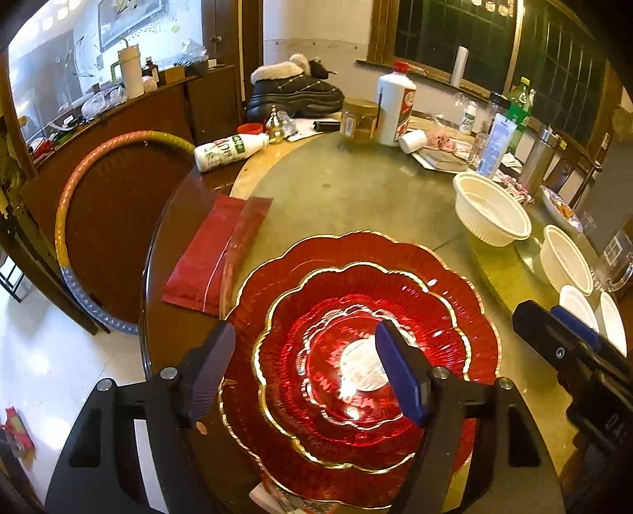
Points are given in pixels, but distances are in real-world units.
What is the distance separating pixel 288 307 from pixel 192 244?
164 mm

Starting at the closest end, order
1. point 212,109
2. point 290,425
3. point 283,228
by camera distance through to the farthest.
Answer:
point 290,425 < point 283,228 < point 212,109

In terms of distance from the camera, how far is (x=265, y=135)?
0.42 m

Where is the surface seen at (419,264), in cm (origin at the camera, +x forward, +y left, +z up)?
(19.2, -9.8, -0.4)

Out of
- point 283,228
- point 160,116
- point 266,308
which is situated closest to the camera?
point 266,308

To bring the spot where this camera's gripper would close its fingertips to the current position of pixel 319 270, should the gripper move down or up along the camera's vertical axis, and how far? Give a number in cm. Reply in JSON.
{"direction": "up", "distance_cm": 2.6}

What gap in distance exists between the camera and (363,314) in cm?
19.6

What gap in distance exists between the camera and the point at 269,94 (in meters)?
0.47

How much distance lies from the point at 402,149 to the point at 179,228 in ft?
1.44

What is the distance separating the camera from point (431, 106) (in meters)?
1.21

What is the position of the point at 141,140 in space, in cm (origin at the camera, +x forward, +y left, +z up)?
(74.4, 66.9, 48.8)

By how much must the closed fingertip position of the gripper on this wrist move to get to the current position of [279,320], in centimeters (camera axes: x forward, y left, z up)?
(4.2, 1.8, -0.9)

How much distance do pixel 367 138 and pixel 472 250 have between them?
0.944 feet

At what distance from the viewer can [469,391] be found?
0.06m

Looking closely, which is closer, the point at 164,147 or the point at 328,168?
the point at 328,168

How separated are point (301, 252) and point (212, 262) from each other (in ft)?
0.40

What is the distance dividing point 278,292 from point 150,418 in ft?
0.44

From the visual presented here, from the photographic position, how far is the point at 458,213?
299mm

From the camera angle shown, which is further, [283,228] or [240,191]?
[240,191]

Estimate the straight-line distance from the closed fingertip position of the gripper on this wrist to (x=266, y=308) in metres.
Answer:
0.05

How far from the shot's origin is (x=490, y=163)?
341 mm

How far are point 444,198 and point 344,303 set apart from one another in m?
0.31

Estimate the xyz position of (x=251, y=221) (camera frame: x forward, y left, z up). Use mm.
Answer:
(296, 66, 47)

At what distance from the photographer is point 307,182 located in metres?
0.36

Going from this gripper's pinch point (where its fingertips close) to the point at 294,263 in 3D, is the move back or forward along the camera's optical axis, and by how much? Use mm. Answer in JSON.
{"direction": "forward", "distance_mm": 57}

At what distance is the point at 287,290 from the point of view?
0.18 metres

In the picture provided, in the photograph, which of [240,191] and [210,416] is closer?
[210,416]
